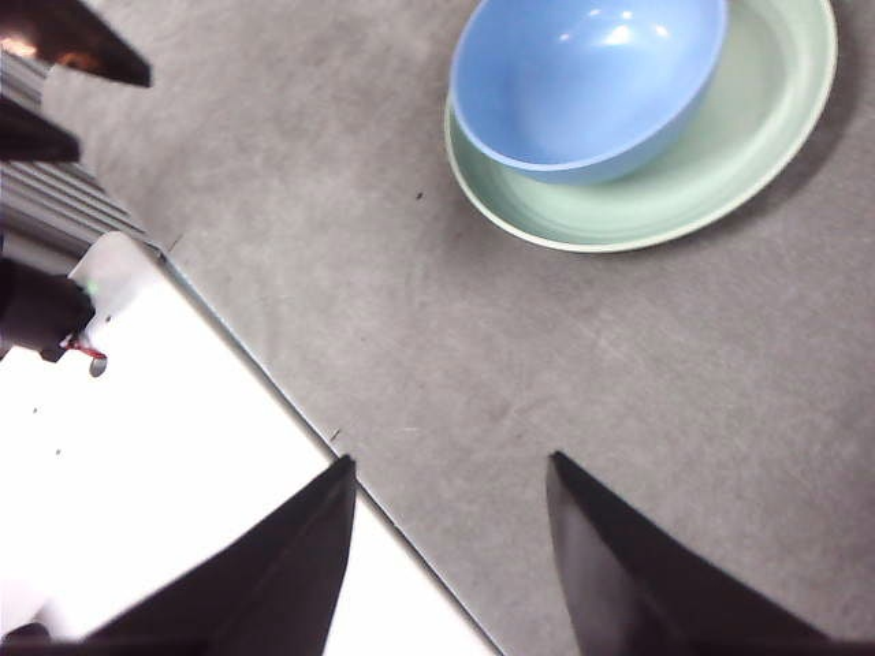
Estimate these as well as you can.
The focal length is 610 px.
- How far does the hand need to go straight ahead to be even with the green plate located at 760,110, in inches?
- About 9 in
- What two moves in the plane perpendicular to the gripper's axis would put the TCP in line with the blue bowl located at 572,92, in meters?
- Right 0.07 m, up 0.07 m
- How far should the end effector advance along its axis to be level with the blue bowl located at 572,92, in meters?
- About 0.28 m
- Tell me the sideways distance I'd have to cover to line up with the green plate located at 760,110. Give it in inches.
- Right 6 in
